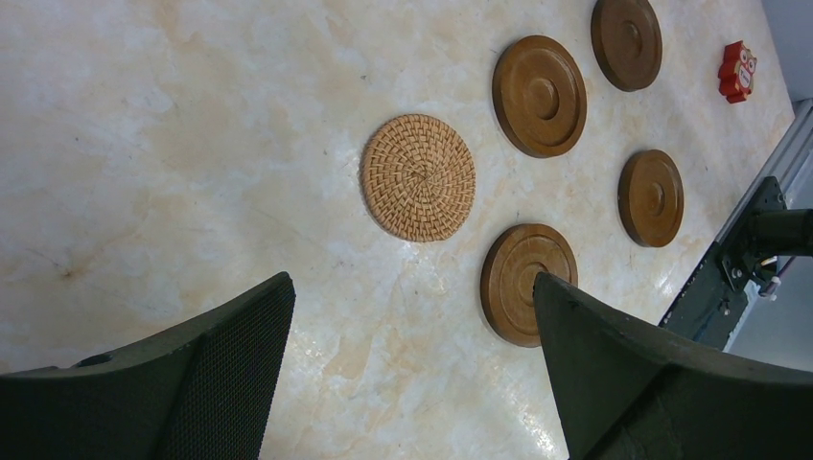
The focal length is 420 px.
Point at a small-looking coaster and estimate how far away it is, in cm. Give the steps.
Location: (419, 165)
Opposite edges: (418, 115), (418, 241)
Span in pixels = 241 - 115 = 126 px
Actual span: about 9.6 cm
Distance from the camera = focal length * actual span / span in pixels = 420 * 9.6 / 126 = 32.0 cm
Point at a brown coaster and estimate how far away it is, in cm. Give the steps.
Location: (537, 85)
Opposite edges: (539, 35), (539, 156)
Span in pixels = 156 - 35 = 121 px
Actual span: about 11.0 cm
Distance from the camera = focal length * actual span / span in pixels = 420 * 11.0 / 121 = 38.2 cm
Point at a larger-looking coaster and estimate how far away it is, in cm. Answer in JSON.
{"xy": [625, 29], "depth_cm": 44.0}
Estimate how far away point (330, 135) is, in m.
0.287
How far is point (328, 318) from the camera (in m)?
0.286
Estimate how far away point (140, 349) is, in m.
0.080
